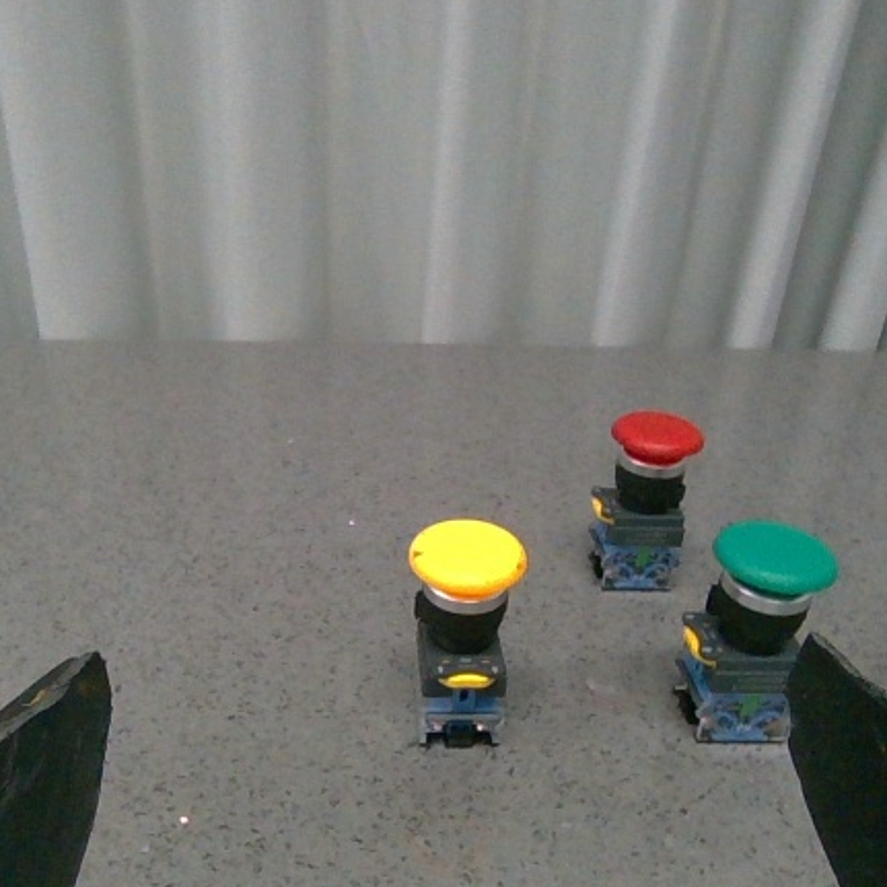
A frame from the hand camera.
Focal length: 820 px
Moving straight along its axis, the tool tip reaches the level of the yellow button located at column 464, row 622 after 12.9 centimetres.
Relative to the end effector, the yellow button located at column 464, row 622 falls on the right.
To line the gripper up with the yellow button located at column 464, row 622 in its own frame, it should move 2.5 centimetres to the right and 9.5 centimetres down.
